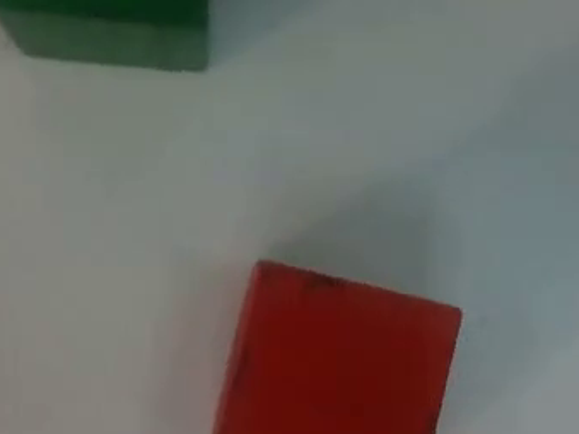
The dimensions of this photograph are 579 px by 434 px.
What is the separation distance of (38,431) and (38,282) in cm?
4.0

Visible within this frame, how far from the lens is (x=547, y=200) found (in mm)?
298

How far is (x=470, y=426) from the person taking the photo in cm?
29.0

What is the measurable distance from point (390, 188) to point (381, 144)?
1.3 cm

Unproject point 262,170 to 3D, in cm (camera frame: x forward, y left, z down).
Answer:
(29.3, 0.8, -1.3)

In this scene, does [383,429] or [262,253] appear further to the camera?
[262,253]

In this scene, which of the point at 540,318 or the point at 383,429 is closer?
the point at 383,429

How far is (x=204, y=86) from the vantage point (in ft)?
0.967

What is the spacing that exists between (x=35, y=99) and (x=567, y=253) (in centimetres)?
15.5

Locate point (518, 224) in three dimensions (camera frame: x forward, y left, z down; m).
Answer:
(0.297, -0.065, 0.002)

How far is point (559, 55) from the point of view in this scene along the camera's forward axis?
303 mm

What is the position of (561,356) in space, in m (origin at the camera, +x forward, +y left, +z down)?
(0.294, -0.077, 0.040)

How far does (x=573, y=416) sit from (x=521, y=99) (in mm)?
92

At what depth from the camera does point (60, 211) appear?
0.289 m

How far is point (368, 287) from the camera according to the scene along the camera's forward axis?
0.794ft

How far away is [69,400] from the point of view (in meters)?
0.284

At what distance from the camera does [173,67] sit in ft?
0.951

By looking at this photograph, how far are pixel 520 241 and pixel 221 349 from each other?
0.090 m

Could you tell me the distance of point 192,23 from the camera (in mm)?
247

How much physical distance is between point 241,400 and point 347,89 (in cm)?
10.2

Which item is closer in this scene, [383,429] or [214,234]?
[383,429]
